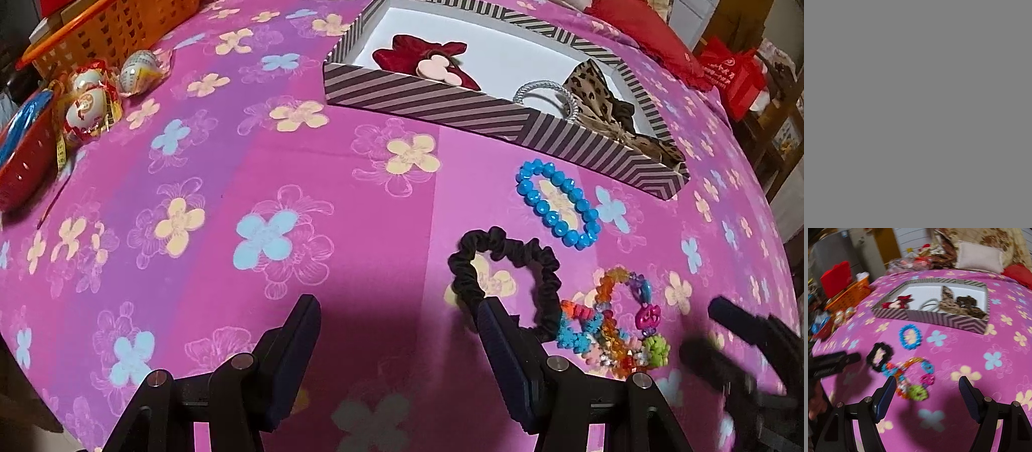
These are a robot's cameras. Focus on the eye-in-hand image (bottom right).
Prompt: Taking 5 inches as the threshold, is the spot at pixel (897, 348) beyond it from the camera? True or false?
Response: True.

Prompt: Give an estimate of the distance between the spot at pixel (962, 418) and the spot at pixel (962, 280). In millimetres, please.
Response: About 394 millimetres.

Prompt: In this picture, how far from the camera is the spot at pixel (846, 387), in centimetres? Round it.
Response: About 18 centimetres.

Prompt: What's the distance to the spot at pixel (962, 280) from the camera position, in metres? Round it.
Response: About 0.31 metres.

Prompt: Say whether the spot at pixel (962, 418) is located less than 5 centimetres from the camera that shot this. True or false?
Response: False.

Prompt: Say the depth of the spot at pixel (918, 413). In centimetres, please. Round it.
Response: About 13 centimetres.

